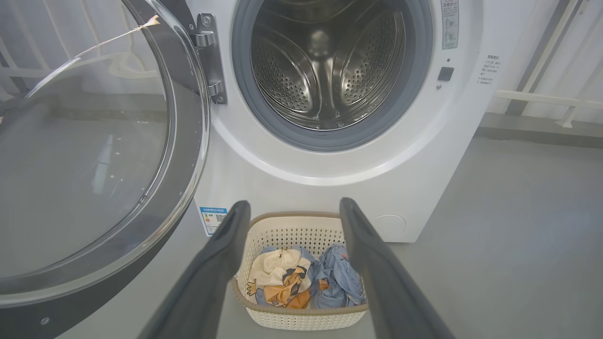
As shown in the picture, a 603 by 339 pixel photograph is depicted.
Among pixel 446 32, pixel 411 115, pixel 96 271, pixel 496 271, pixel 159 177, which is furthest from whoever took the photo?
pixel 496 271

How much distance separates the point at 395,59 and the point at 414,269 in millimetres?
494

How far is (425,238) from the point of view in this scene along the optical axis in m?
0.661

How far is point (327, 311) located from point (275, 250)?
0.615 ft

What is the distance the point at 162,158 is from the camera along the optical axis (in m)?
0.288

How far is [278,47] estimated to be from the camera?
0.651 metres

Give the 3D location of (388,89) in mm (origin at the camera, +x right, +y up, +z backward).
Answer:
(164, 135, -431)

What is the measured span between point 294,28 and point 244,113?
0.347 meters

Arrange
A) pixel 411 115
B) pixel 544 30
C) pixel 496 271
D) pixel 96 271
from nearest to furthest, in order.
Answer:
pixel 96 271
pixel 411 115
pixel 496 271
pixel 544 30

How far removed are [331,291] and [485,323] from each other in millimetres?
344

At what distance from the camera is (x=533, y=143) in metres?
1.185

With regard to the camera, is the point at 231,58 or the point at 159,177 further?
the point at 231,58

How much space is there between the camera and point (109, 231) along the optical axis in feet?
0.796

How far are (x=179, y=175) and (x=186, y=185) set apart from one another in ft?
0.072

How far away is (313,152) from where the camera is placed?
48.1 centimetres

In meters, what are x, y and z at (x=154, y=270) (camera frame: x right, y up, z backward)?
(-0.346, -0.257, -0.546)

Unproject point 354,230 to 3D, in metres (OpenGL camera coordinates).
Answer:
(0.019, -0.024, -0.081)

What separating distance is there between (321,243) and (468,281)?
1.216 ft

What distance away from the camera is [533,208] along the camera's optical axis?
2.547 feet

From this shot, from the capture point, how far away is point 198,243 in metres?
0.609

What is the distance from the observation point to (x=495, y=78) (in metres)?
0.371

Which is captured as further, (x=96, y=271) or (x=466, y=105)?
(x=466, y=105)
